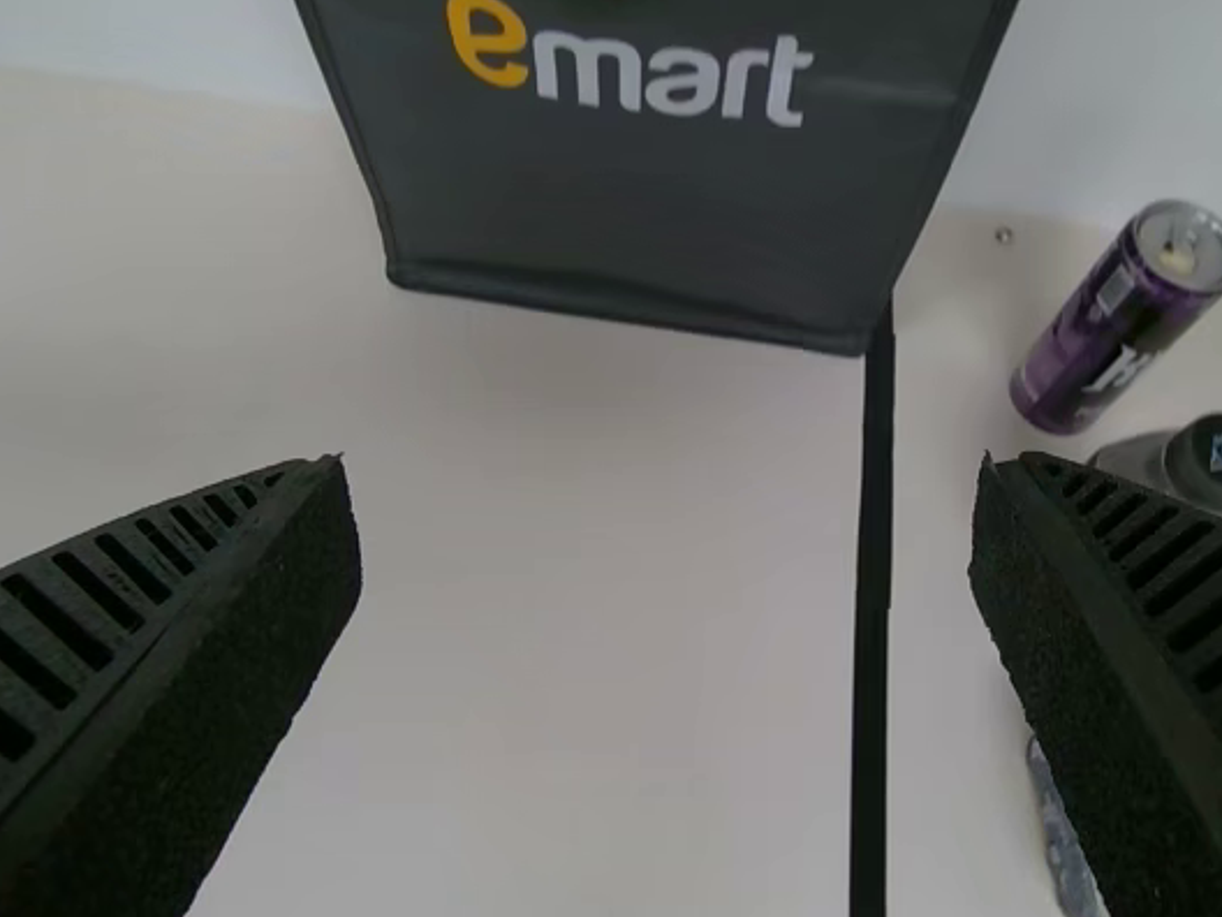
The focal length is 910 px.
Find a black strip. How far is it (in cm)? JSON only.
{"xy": [875, 510], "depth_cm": 51.8}
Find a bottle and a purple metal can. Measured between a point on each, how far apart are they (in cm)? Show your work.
Bottle: at (1216, 464), depth ≈ 36.4 cm
Purple metal can: at (1174, 260), depth ≈ 43.2 cm
Gap across the image ≈ 9.6 cm
Depth gap = 43.2 − 36.4 = 6.8 cm
Distance = √(gap across the image² + depth gap²) = √(9.6² + 6.8²) = 11.8 cm
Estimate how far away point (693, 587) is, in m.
0.484
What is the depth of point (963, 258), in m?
0.612
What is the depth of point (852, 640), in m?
0.481
